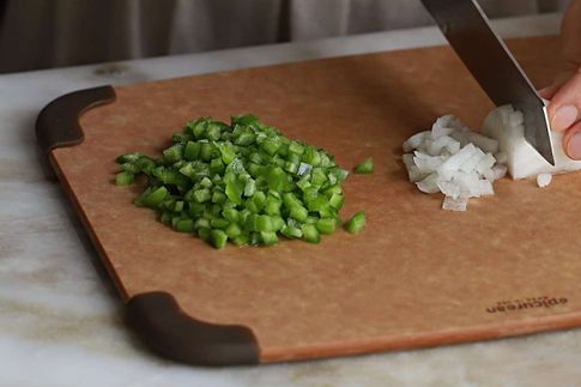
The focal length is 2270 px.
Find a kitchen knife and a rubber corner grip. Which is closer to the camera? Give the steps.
Kitchen knife: pixel (478, 42), depth: about 105.1 cm
Rubber corner grip: pixel (189, 333), depth: about 90.4 cm
Compare the depths: 90.4 < 105.1
Closer: rubber corner grip
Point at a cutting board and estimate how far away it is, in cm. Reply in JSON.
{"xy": [433, 247], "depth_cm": 96.4}
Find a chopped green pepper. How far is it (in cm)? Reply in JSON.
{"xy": [241, 185], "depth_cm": 97.1}
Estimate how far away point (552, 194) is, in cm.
100.6
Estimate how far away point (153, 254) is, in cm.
95.2
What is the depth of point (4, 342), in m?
0.92
